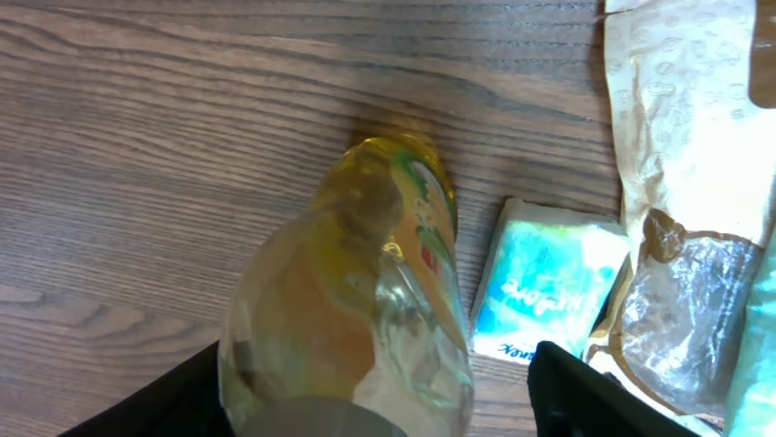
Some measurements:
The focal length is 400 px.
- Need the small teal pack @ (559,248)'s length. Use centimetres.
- Around 7.2 centimetres long.
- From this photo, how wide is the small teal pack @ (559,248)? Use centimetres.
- Around 5.1 centimetres across.
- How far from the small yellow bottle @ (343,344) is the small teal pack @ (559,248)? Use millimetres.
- Close to 119 millimetres.
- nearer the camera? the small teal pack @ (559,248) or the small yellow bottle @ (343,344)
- The nearer one is the small yellow bottle.
